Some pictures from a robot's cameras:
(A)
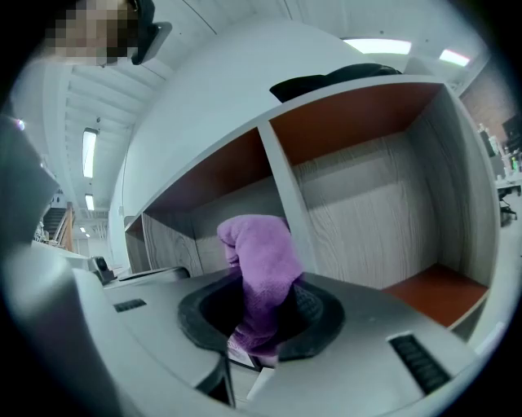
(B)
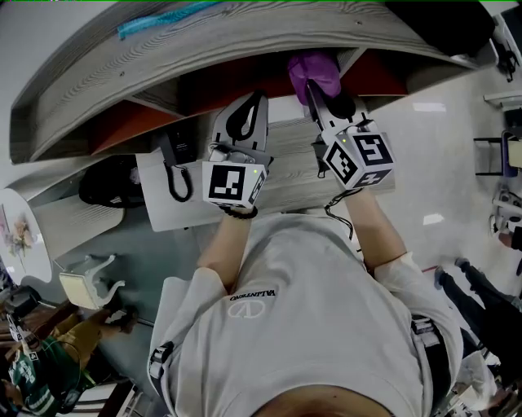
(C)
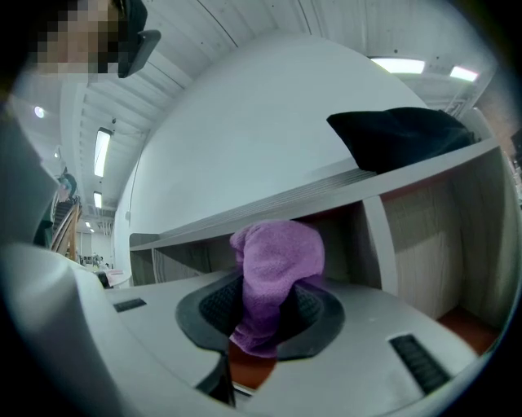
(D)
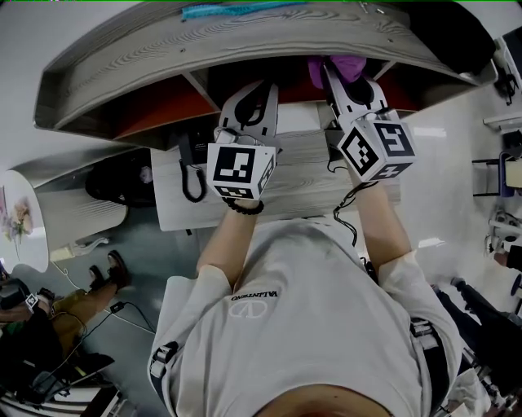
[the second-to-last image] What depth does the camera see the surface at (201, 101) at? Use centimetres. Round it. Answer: 51
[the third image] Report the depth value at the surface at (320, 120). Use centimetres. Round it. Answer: 22
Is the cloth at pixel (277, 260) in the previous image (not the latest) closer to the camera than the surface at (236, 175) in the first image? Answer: Yes.
